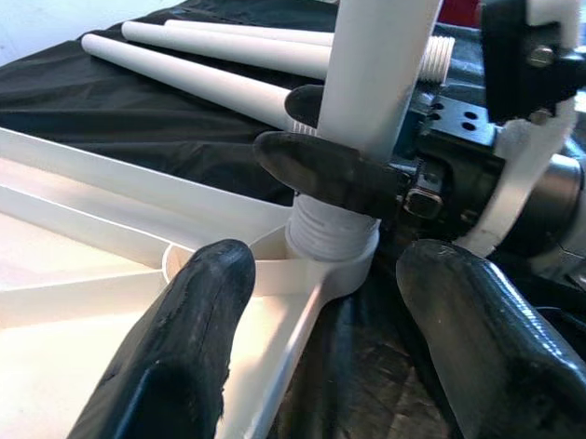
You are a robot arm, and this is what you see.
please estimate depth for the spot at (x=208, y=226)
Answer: about 26 cm
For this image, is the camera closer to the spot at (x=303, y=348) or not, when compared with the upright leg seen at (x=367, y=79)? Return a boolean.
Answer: false
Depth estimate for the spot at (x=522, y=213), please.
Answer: about 15 cm
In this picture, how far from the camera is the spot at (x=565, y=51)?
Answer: about 11 cm
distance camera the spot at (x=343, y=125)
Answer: about 16 cm
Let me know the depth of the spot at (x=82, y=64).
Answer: about 52 cm
